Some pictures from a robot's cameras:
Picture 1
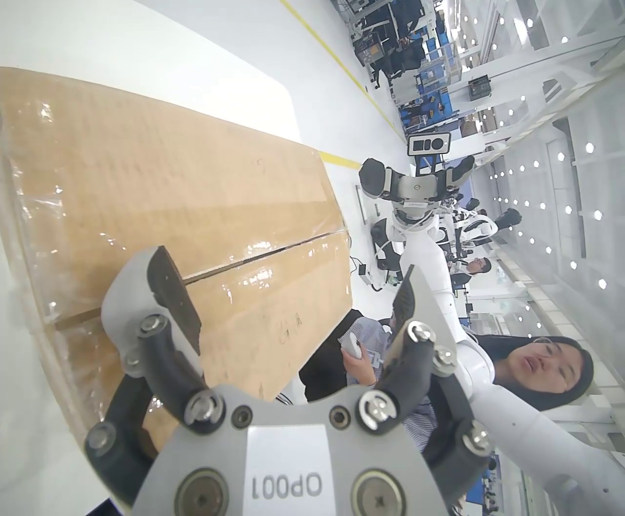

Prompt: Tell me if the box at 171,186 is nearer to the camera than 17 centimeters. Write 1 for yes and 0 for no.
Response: 1

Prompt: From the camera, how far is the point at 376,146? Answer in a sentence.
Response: The point at 376,146 sits about 422.8 centimeters away.

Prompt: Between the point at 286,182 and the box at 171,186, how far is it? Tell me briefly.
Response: Approximately 12.2 centimeters.

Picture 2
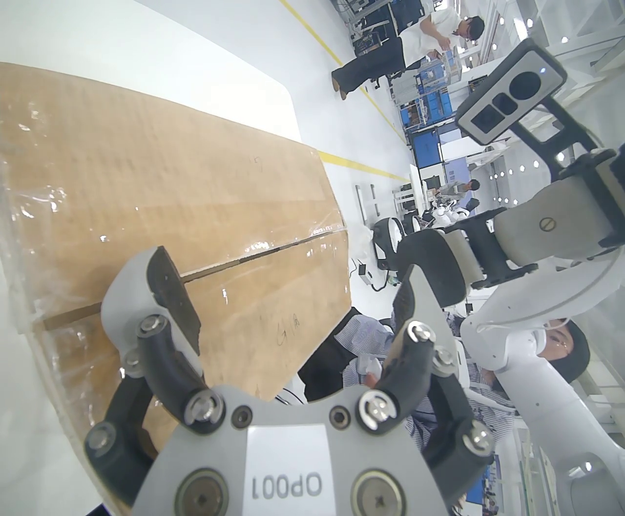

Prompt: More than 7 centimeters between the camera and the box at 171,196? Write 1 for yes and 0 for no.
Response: 1

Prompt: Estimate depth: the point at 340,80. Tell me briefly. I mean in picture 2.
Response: Around 279.6 centimeters.

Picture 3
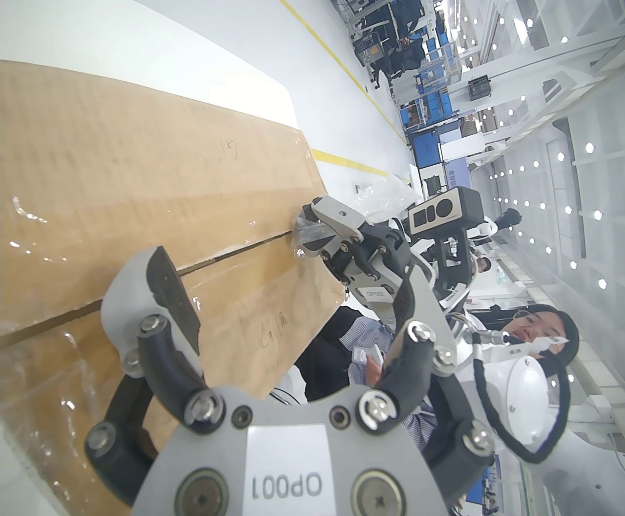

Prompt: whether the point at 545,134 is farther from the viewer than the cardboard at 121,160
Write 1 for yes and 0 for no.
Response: 1

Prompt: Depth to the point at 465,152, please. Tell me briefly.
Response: Approximately 632.4 centimeters.

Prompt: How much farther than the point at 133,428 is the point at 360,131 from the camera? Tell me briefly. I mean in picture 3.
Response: Around 342.5 centimeters deeper.

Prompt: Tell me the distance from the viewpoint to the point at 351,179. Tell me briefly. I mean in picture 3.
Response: Approximately 287.0 centimeters.

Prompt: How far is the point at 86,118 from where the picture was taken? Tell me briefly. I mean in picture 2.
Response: Estimated at 10.8 centimeters.

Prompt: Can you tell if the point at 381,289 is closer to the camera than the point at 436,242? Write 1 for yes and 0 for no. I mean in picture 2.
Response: 0

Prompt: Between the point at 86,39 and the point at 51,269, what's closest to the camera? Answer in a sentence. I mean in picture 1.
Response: The point at 51,269 is the nearer one.

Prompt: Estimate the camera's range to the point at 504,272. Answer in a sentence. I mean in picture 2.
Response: Its depth is about 15.2 centimeters.

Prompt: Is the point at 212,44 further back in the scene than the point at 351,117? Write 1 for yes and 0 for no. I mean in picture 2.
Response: 0

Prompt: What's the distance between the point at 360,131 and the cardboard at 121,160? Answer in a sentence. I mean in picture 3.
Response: It comes to 397.2 centimeters.

